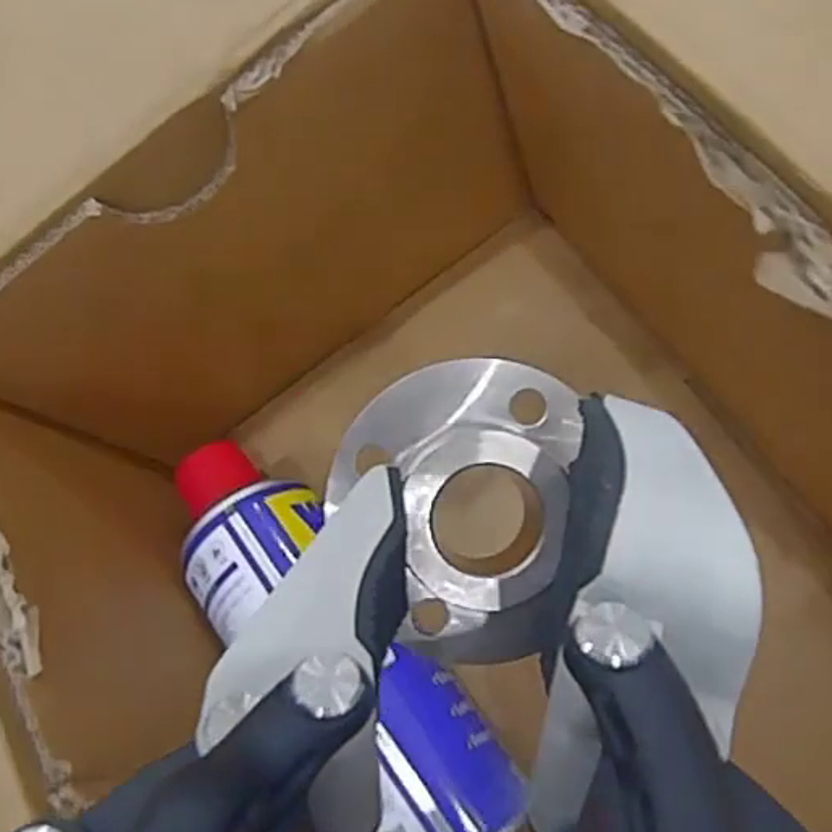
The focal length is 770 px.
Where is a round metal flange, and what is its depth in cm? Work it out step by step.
Pixel: (459, 414)
Edge pixels: (436, 658), (463, 361)
Size in the image = √((463 − 436)² + (658 − 361)²) = 298 px
Physical size ≈ 4.9 cm
Distance = focal length × physical size ÷ size in the image = 770 × 4.9 ÷ 298 = 12.7 cm
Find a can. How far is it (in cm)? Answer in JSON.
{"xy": [451, 794], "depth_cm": 24.7}
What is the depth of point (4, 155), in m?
0.235
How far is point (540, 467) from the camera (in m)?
0.121
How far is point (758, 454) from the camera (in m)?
0.303
